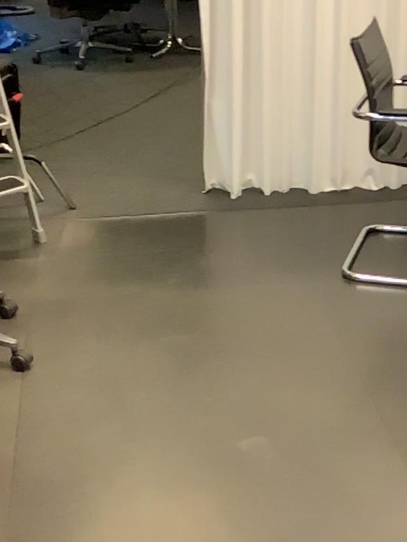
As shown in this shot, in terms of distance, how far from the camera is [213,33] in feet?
14.4

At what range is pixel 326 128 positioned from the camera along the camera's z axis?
14.9ft

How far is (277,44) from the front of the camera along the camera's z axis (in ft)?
14.4

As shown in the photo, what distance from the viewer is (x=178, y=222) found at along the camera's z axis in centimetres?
432

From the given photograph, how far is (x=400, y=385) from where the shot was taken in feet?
9.92

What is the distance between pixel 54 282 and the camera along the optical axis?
148 inches

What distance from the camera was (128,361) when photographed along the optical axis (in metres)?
3.21

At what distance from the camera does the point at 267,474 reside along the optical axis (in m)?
2.63

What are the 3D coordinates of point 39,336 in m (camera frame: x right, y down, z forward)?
(-0.52, 0.21, 3.37)

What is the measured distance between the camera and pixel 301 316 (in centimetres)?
347
